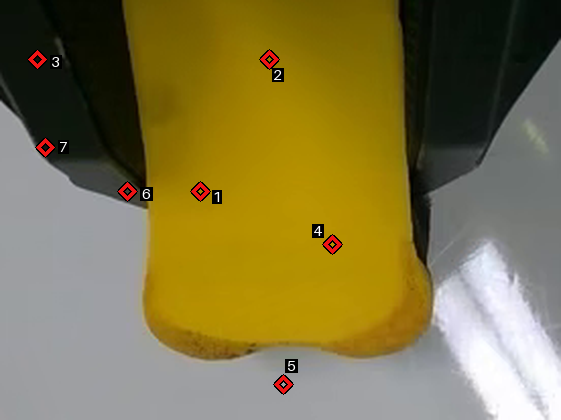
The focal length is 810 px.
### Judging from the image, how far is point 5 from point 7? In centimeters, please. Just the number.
5.7

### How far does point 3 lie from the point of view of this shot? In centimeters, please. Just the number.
7.0

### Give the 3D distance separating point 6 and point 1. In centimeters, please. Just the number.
1.1

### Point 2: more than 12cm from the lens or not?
No.

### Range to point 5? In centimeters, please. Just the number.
12.1

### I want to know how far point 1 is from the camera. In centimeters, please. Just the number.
8.5

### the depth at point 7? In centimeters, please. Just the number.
8.1

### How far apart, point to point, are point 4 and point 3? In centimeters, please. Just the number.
3.4

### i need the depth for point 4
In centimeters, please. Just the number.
8.5

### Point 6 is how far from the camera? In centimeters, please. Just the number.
9.2

